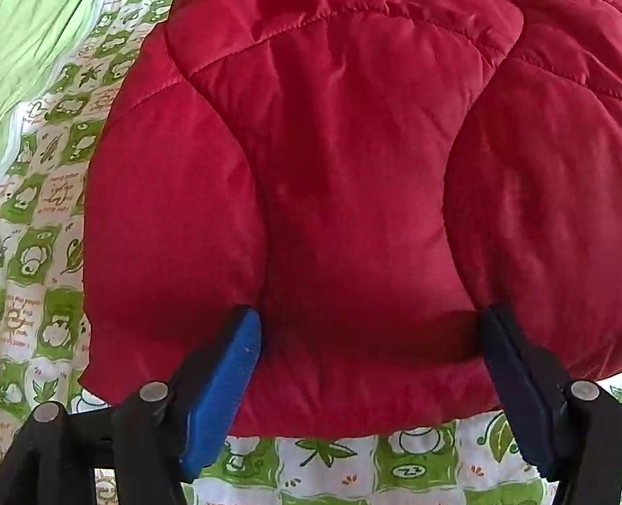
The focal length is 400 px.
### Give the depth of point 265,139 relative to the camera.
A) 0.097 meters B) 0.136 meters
B

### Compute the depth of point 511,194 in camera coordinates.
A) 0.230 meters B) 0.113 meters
B

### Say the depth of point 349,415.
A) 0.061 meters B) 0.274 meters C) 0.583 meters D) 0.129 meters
D

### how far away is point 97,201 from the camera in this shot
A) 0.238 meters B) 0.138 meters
B

